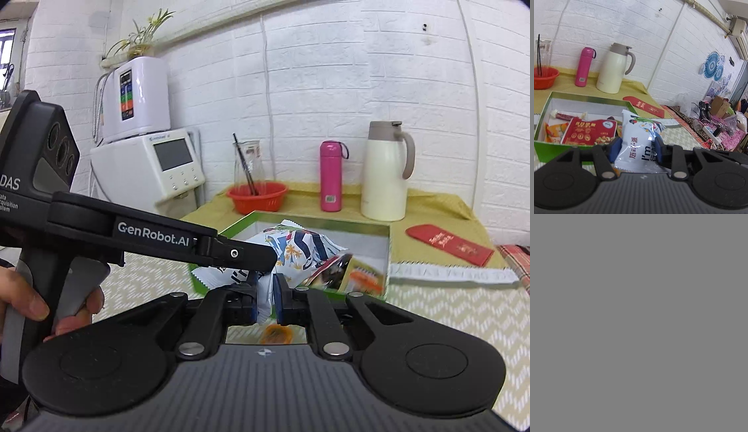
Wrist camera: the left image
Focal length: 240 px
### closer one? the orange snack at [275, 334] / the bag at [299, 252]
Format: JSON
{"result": "bag"}

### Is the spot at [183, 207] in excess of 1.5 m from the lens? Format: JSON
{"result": false}

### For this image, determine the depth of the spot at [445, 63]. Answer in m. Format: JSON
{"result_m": 0.468}

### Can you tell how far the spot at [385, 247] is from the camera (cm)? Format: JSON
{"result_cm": 40.6}

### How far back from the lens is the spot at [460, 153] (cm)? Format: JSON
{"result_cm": 54.4}

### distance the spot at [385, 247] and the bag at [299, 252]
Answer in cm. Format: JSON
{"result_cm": 31.4}

